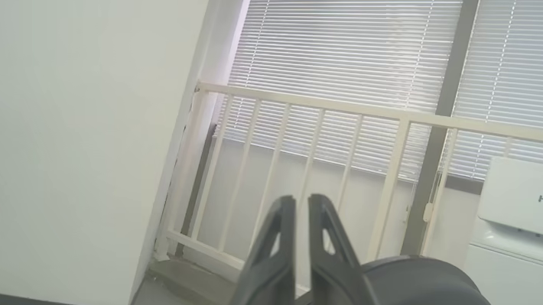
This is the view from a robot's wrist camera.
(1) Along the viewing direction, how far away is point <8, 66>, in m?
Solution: 1.143 m
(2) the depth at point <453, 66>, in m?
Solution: 1.255 m
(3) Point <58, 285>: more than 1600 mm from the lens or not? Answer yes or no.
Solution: no
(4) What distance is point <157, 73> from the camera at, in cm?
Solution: 127.2 cm
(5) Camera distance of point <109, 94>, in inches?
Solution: 48.7 in
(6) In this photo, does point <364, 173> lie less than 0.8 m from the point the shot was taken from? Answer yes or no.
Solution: no
